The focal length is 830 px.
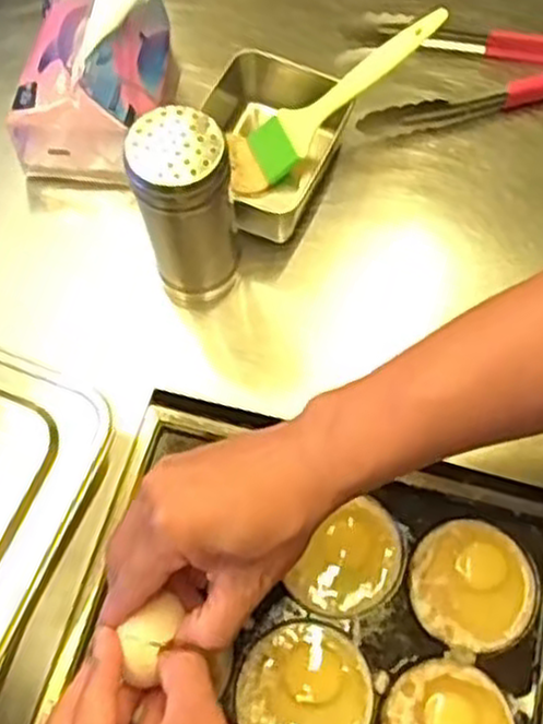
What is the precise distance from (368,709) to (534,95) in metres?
0.50

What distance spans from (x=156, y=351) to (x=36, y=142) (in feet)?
0.62

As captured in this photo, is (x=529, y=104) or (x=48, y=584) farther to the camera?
(x=529, y=104)

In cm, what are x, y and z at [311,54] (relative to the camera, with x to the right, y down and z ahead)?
(3.8, -28.0, 72.9)

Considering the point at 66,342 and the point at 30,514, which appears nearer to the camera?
the point at 30,514

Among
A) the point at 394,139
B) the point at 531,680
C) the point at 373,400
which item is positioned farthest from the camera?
the point at 394,139

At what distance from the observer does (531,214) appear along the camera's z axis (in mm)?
657

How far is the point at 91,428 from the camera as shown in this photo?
54.3 centimetres

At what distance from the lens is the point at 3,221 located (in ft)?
2.22

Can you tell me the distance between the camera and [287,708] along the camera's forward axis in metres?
0.51

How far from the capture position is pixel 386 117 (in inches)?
25.85

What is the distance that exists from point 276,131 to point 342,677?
15.78 inches

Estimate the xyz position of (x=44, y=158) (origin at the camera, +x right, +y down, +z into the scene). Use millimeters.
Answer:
(-174, -158, 641)

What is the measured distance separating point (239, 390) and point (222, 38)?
1.021ft

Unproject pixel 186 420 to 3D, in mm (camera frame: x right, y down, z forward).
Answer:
(-57, 39, 579)

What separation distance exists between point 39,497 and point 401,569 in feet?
0.76

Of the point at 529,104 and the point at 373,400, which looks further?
the point at 529,104

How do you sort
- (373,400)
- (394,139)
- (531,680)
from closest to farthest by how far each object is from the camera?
(373,400) < (531,680) < (394,139)

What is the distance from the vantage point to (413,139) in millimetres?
674

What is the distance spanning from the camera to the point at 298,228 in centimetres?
64.2

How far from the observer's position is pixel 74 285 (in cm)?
69.2

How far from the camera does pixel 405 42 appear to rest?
0.60 metres

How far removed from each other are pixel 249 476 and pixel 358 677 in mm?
173
